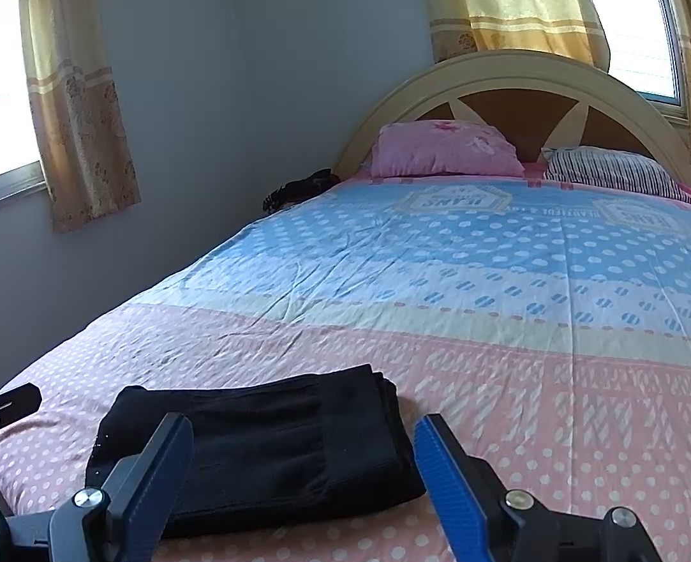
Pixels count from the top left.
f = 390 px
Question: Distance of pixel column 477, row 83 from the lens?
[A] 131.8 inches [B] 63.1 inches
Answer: B

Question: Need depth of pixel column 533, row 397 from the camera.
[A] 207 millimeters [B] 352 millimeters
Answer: B

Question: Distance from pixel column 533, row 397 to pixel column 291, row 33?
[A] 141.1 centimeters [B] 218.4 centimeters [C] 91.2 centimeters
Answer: B

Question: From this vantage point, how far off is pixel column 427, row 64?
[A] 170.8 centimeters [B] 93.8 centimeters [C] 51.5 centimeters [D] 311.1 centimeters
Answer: A

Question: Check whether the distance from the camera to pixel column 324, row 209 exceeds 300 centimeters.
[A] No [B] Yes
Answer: A

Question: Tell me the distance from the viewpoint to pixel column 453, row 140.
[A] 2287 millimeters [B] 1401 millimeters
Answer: B

